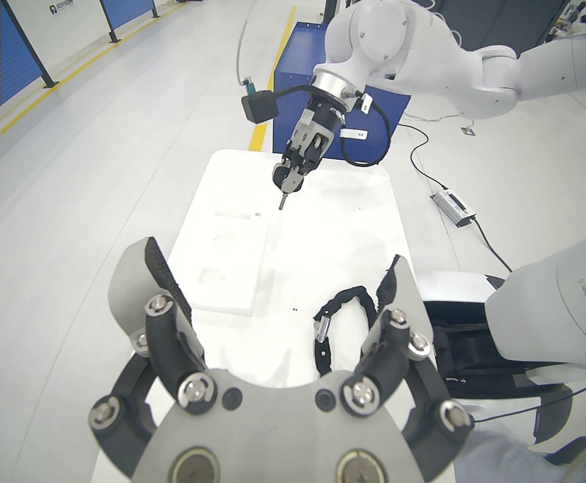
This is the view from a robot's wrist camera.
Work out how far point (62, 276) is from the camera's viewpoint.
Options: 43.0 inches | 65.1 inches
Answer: 43.0 inches
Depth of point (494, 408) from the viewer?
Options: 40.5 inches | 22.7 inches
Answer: 22.7 inches
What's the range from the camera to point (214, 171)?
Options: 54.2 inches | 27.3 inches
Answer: 27.3 inches
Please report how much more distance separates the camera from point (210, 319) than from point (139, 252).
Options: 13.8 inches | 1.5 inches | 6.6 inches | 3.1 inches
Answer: 13.8 inches
